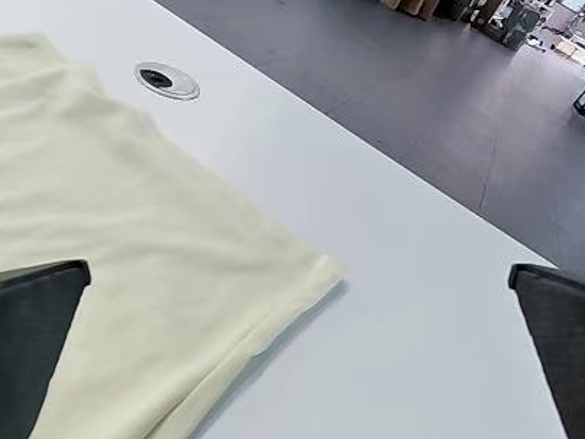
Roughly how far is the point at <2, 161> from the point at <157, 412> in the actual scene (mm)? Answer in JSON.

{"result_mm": 181}

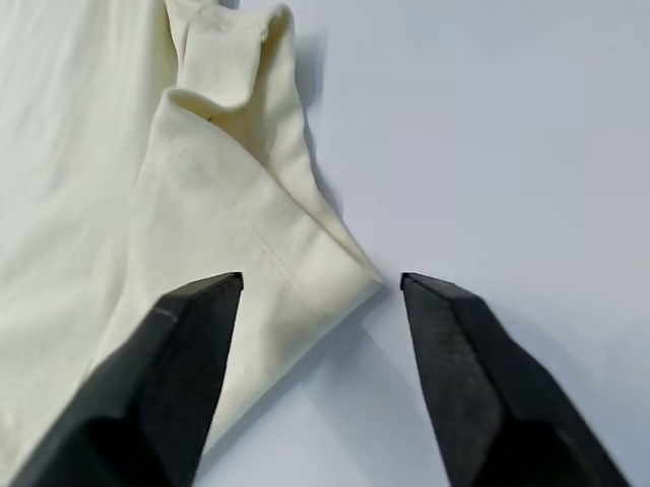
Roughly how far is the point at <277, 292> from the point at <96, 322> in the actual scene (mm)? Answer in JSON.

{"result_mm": 111}

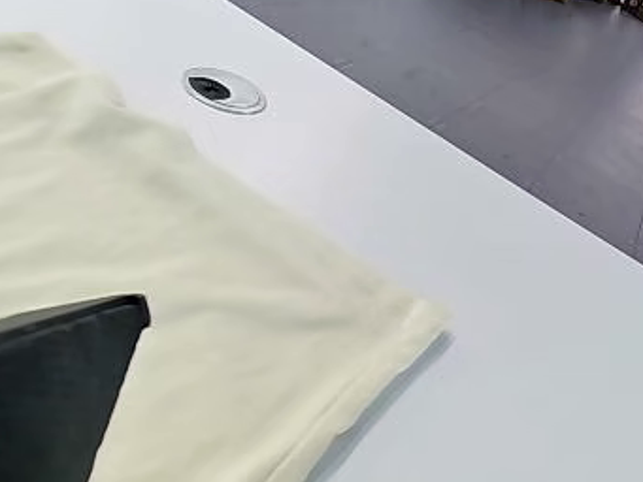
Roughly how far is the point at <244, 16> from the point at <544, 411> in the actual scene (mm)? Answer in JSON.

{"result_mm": 446}

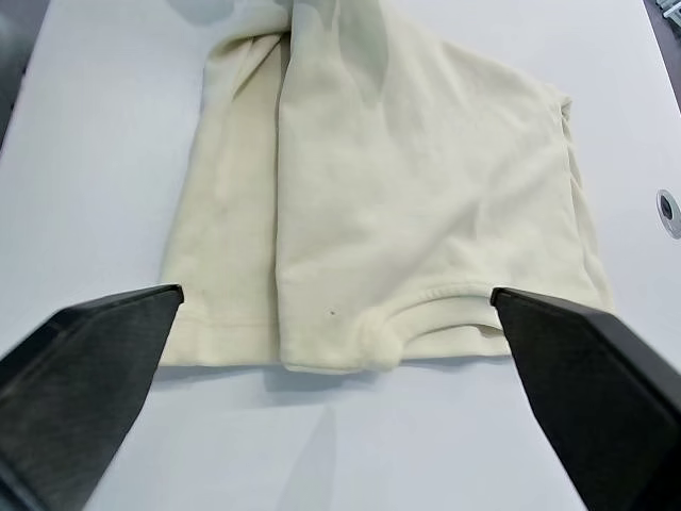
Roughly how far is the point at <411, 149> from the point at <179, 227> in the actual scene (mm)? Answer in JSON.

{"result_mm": 136}

